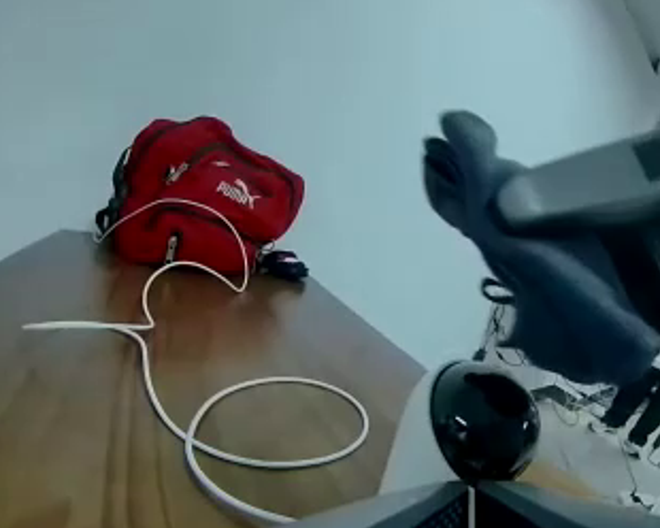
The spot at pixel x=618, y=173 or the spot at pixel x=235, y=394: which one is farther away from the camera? That's the spot at pixel x=235, y=394.
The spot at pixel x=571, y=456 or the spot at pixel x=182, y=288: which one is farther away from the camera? That's the spot at pixel x=571, y=456.
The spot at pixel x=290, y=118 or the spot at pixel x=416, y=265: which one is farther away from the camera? That's the spot at pixel x=416, y=265.
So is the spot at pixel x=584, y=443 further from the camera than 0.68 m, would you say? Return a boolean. true
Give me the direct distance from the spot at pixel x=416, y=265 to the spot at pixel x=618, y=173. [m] approx 1.113 m
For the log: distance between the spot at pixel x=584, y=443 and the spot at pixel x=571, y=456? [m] Straight line: 0.230 m.
